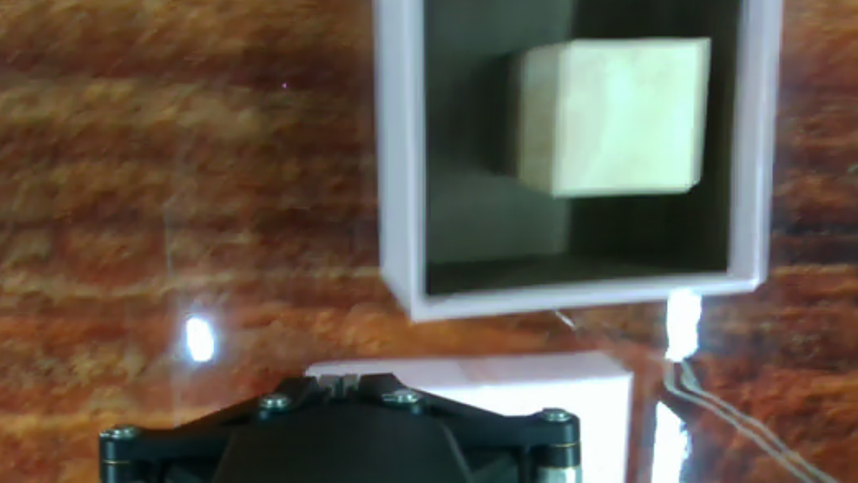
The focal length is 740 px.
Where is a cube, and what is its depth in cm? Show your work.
Location: (615, 117)
Edges: (613, 40), (613, 194)
Size in the image = 194 − 40 = 154 px
Physical size ≈ 6.2 cm
Depth = focal length × physical size / size in the image = 740 × 6.2 / 154 = 29.8 cm
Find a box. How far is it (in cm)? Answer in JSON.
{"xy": [398, 122], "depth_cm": 29.9}
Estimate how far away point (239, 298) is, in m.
0.353
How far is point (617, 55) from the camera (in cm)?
29.5
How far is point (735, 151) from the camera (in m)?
0.314
